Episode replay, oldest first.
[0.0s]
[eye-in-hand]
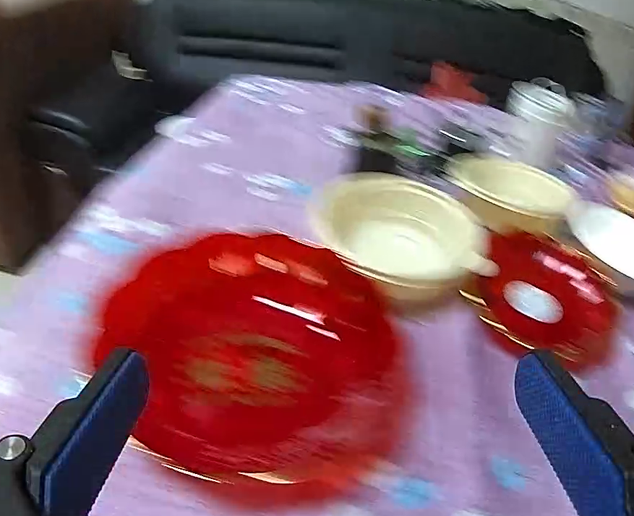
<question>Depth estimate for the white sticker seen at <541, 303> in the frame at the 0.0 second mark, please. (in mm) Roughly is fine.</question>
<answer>372</answer>
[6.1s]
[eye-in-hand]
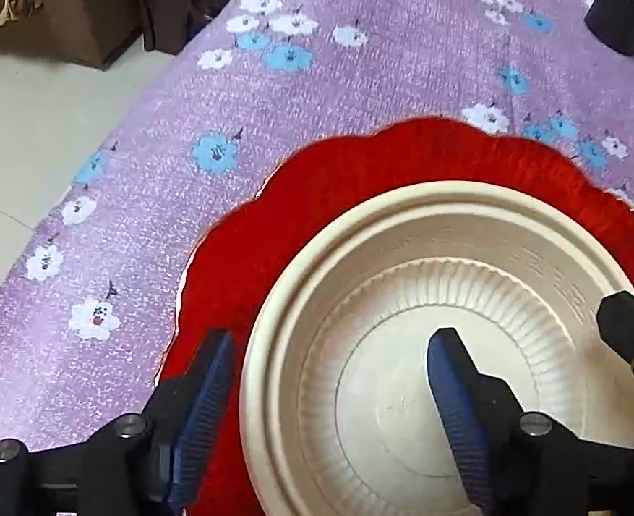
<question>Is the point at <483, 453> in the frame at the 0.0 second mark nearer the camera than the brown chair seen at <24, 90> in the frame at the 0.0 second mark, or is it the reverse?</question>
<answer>point at <483, 453> in the frame at the 0.0 second mark</answer>
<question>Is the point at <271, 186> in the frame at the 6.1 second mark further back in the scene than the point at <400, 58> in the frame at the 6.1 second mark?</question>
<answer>No</answer>
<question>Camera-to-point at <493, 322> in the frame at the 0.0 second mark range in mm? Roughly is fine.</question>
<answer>331</answer>
